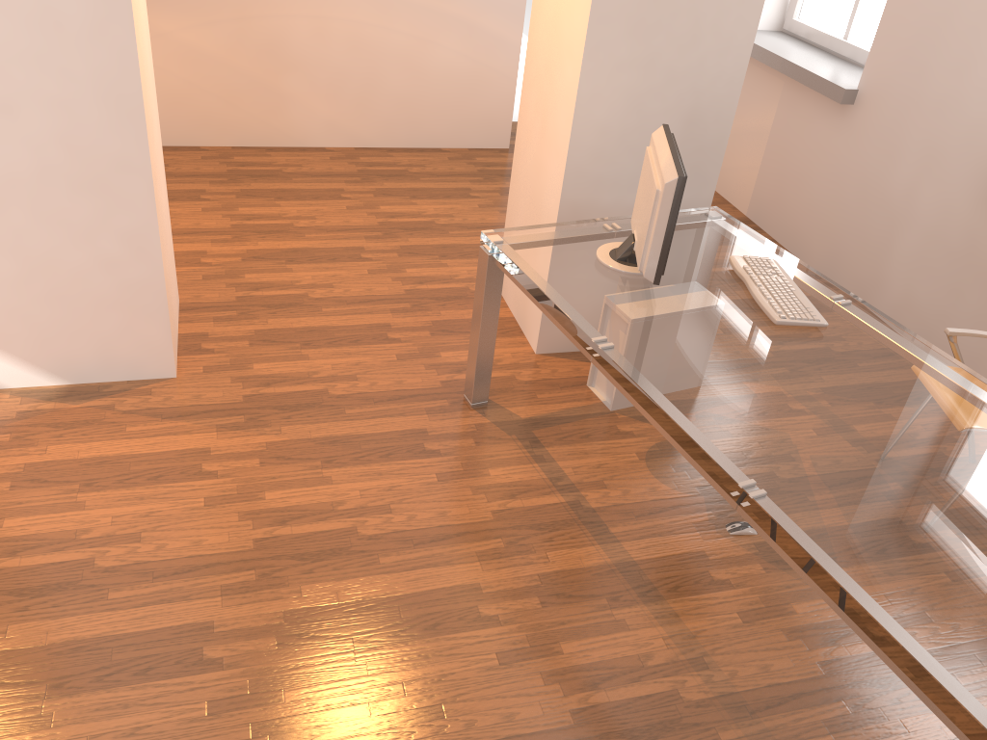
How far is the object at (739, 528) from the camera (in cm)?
303.3
